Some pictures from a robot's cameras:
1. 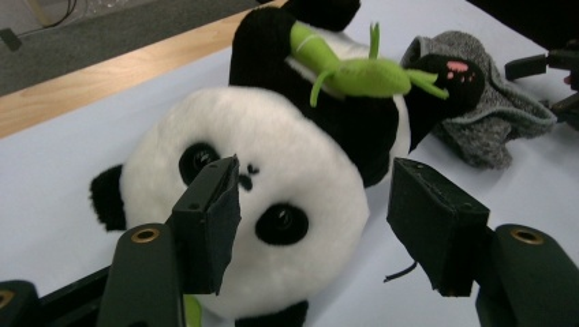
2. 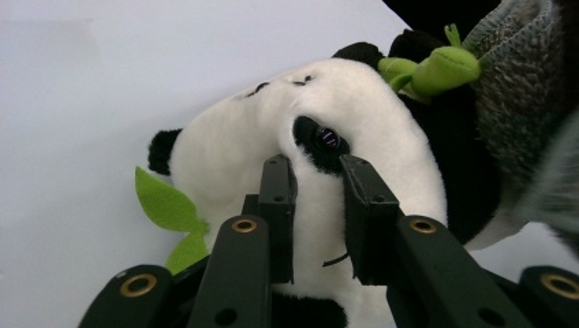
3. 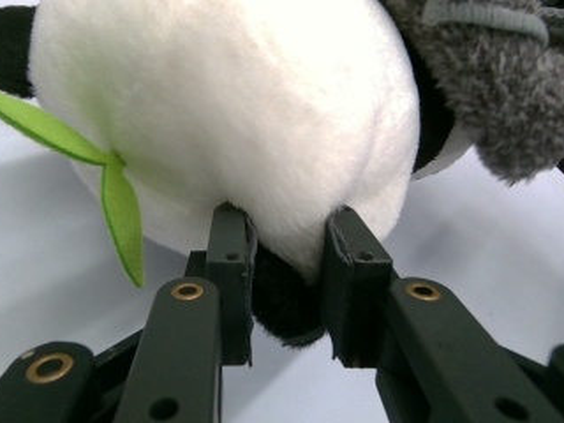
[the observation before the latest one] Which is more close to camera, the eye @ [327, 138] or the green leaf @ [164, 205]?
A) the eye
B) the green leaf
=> A) the eye
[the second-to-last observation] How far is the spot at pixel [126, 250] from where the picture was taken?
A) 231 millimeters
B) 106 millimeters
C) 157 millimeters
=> C) 157 millimeters
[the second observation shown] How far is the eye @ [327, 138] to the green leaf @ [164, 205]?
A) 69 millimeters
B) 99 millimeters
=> B) 99 millimeters
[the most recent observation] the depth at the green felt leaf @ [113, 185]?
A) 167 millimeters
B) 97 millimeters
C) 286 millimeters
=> B) 97 millimeters
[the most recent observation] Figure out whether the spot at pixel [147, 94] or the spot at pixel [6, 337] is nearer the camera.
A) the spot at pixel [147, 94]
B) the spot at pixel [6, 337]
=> A) the spot at pixel [147, 94]
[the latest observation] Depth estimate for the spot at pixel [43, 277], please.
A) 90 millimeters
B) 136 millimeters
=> B) 136 millimeters
